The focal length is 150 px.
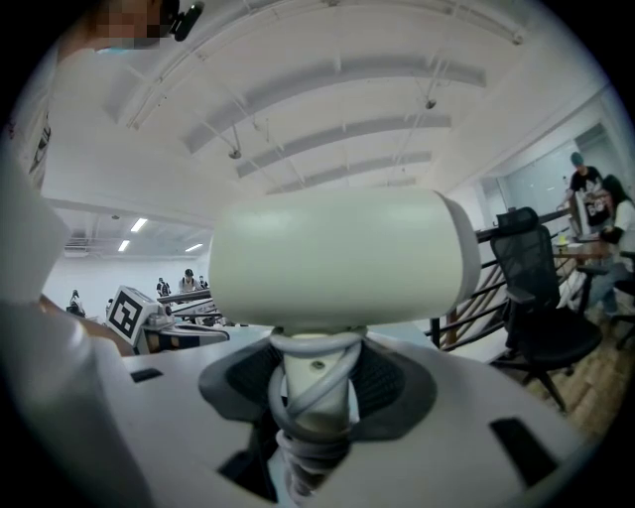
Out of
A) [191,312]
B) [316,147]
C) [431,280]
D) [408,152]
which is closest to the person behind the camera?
[431,280]

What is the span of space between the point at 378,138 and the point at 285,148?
7.767 ft

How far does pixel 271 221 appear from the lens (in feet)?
0.188

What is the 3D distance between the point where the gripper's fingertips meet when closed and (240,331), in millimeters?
837

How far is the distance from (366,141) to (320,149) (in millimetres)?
1200

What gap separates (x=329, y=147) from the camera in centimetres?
328.7

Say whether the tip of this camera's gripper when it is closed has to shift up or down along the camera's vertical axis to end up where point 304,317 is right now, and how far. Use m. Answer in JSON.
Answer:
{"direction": "up", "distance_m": 0.028}

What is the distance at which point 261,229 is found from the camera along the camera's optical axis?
0.187 feet

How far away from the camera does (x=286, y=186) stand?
459.8 cm

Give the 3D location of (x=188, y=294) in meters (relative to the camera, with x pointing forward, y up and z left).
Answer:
(1.253, -0.395, 1.381)

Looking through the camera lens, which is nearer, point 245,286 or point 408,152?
point 245,286

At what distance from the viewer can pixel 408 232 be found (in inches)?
2.05

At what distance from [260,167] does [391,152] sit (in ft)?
12.348

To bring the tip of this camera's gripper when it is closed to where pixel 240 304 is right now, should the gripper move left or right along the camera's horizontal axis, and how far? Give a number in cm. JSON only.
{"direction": "left", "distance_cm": 2.6}

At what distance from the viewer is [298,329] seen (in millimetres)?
69

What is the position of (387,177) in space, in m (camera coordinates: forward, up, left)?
(4.870, 2.939, -2.515)

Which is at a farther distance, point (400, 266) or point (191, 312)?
point (191, 312)

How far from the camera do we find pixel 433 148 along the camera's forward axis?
339.4 centimetres

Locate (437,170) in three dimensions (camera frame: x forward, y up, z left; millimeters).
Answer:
(3776, 2859, -3887)

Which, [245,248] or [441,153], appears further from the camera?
[441,153]

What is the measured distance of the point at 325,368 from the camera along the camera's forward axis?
6.2 centimetres

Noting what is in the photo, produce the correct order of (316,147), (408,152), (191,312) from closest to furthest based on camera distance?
(191,312), (316,147), (408,152)

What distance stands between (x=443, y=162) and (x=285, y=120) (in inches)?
181.51

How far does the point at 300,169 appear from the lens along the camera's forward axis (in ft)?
13.088

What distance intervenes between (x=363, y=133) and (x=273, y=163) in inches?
88.84

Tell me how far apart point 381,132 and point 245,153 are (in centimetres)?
318.9

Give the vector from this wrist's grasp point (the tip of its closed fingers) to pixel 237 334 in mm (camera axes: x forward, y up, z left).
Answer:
(578, -363, 426)
